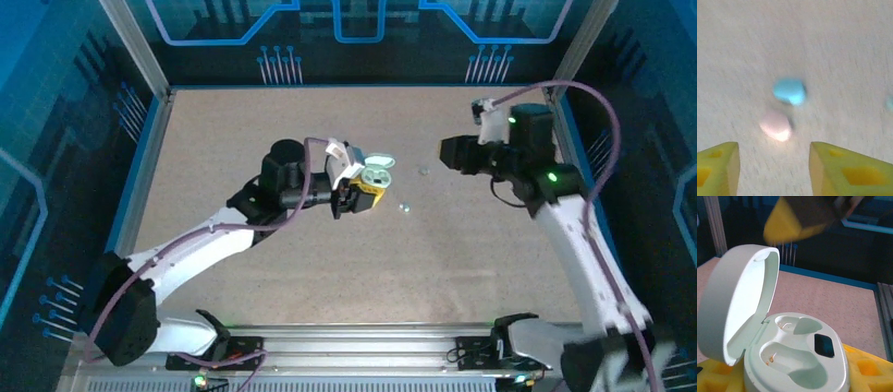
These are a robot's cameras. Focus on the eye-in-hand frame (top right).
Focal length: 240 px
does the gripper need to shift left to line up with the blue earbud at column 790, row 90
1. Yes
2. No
2.

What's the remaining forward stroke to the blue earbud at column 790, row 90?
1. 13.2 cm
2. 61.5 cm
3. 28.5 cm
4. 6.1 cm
3.

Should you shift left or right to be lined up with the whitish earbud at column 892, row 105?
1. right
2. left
1.

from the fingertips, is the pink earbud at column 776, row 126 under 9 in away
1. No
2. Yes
1.

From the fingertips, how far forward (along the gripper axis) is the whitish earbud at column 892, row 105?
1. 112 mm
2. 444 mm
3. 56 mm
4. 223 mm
4.

